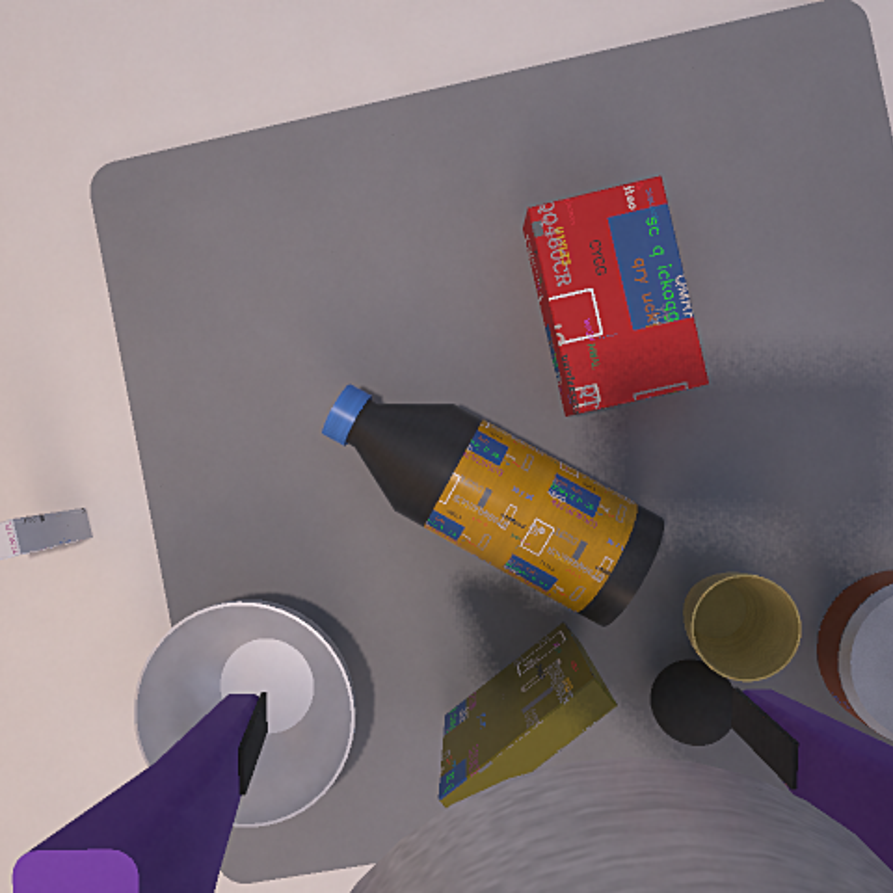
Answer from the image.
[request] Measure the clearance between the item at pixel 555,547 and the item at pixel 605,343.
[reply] 2.4 centimetres
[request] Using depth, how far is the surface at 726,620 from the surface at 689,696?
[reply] 5.7 centimetres
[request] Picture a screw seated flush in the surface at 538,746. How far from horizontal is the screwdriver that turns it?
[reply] 90°
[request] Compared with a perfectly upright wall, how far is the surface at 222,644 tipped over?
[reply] 49°
